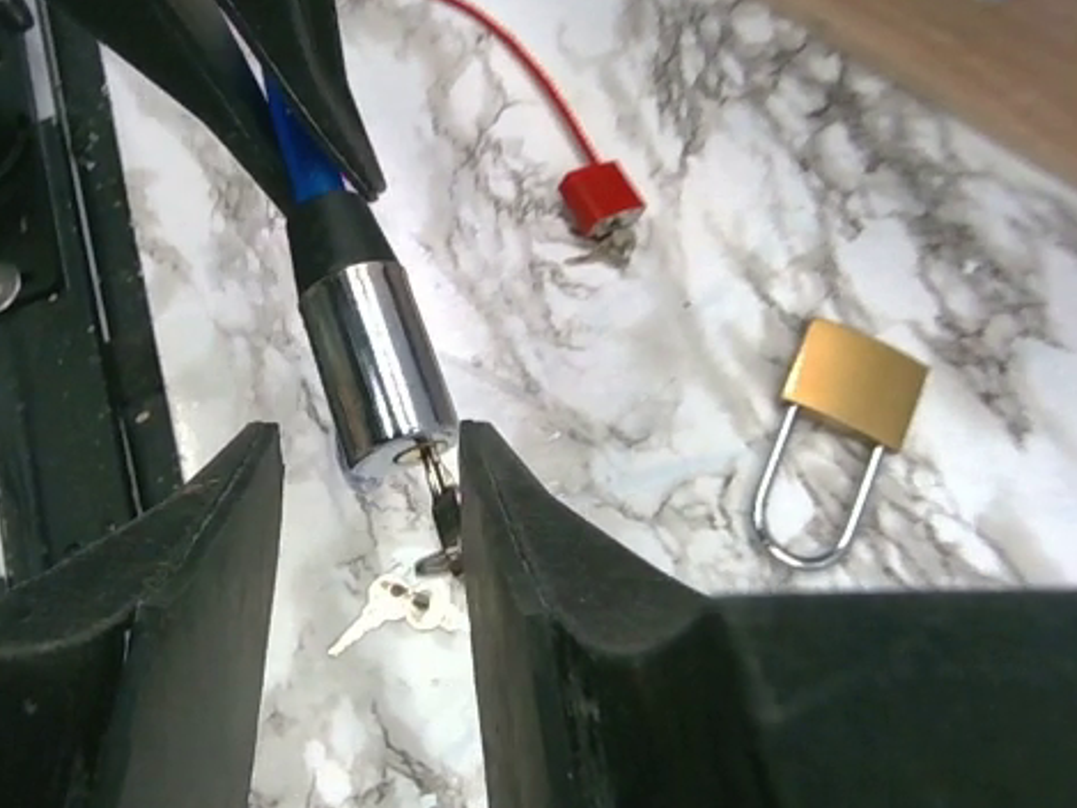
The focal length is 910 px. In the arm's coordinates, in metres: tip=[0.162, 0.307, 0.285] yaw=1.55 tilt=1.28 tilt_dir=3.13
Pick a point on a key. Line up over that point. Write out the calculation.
Key: pixel (389, 595)
Spot straight below the gripper: (384, 493)
Gap right in the image: about -0.013 m
Gap up in the image: about 0.009 m, after correcting for the viewing angle (in raw pixels, the point is below the landing spot)
Image right, in the arm's axes = (cos(yaw), sin(yaw)) = (cos(1.55), sin(1.55)) = (0.021, 1.000)
Image up, in the arm's axes = (-sin(yaw), cos(yaw)) = (-1.000, 0.021)
Move = gap right * image right + gap up * image up = -0.013 * (0.021, 1.000) + 0.009 * (-1.000, 0.021) = (-0.009, -0.013) m
Goal = tip + move = (0.162, 0.307) + (-0.009, -0.013) = (0.153, 0.294) m
Length of the move = sqrt((-0.009)^2 + (-0.013)^2) = 0.016 m
Lined up already (within 0.02 m)? 0.016 < 0.02, so yes
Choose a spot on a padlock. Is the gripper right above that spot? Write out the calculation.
Padlock: pixel (857, 386)
Spot straight below the gripper: (384, 493)
Gap right in the image: about 0.203 m
Gap up in the image: about 0.095 m
Image right, in the arm's axes = (cos(yaw), sin(yaw)) = (cos(1.55), sin(1.55)) = (0.021, 1.000)
Image up, in the arm's axes = (-sin(yaw), cos(yaw)) = (-1.000, 0.021)
Move = gap right * image right + gap up * image up = 0.203 * (0.021, 1.000) + 0.095 * (-1.000, 0.021) = (-0.091, 0.205) m
Goal = tip + move = (0.162, 0.307) + (-0.091, 0.205) = (0.071, 0.512) m
Length of the move = sqrt((-0.091)^2 + 0.205^2) = 0.224 m
Lined up (within 0.02 m)? 0.224 >= 0.02, so no
